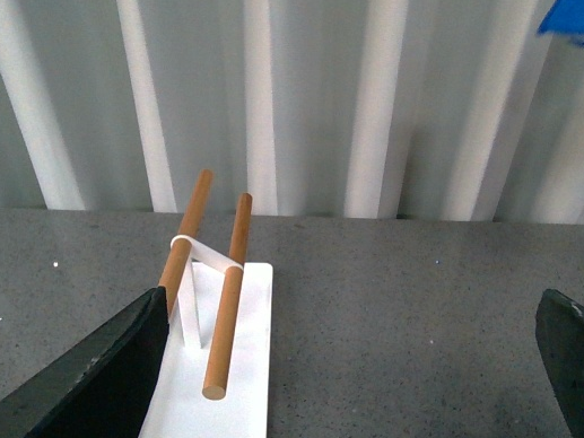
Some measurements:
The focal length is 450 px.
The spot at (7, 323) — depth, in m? about 0.471 m
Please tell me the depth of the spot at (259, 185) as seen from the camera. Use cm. about 65.3 cm
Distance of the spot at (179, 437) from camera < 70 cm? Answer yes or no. yes
